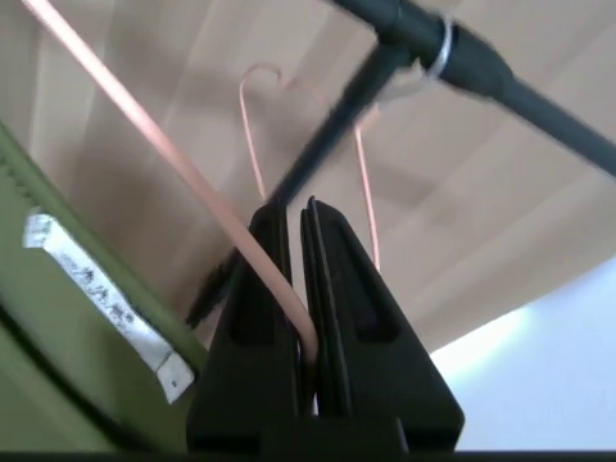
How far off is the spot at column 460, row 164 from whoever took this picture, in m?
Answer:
The depth is 0.709 m.
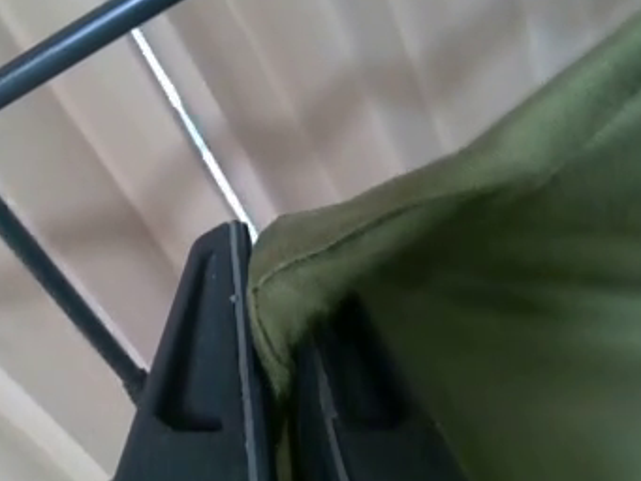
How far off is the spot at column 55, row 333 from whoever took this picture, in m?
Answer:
The depth is 0.670 m.
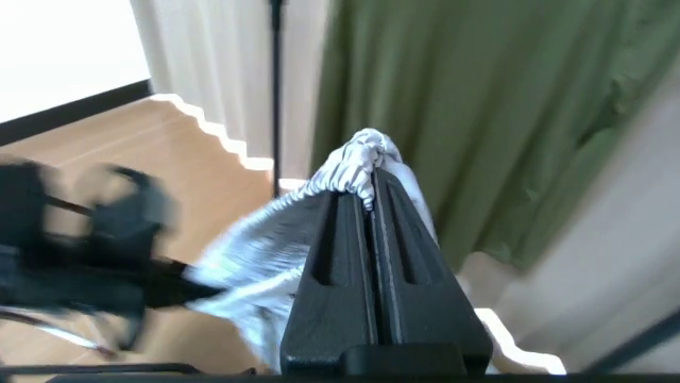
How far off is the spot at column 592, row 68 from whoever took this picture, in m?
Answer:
The depth is 0.513 m.
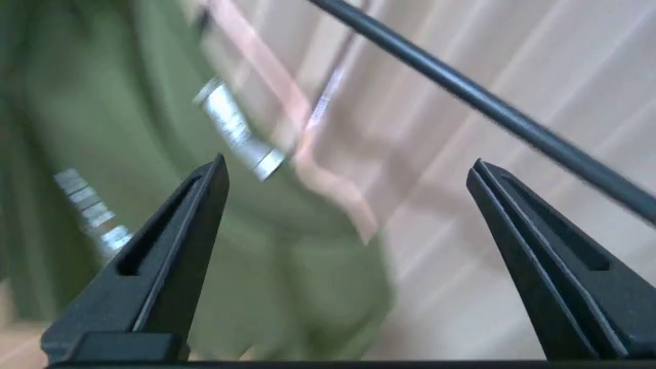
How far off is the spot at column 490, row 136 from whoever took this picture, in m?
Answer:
The depth is 0.531 m.
